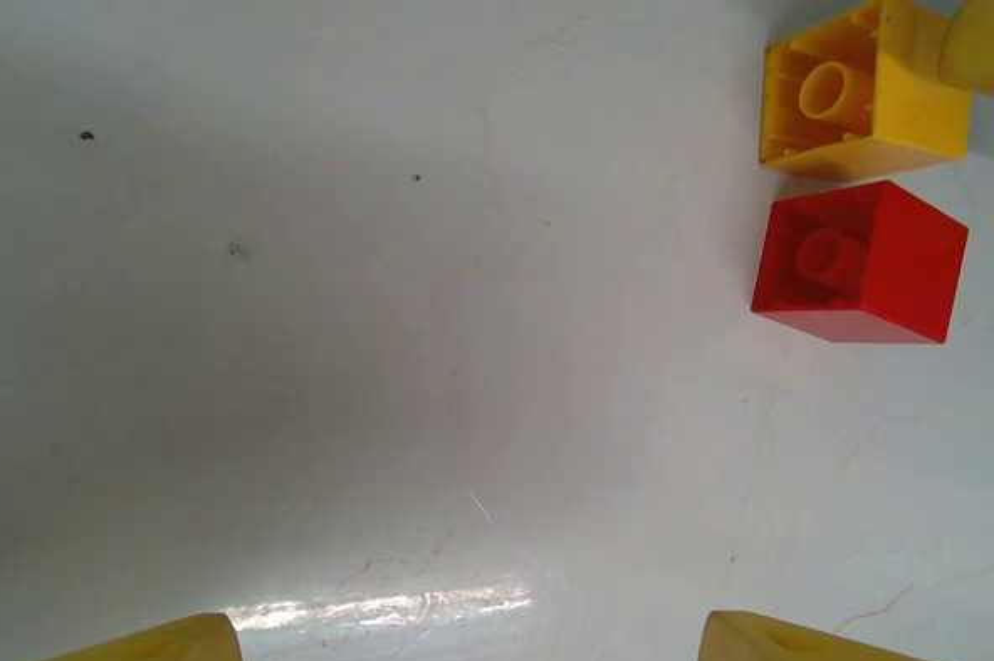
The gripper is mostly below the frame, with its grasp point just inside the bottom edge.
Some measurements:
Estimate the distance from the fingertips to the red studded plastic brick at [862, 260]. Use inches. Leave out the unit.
5.3
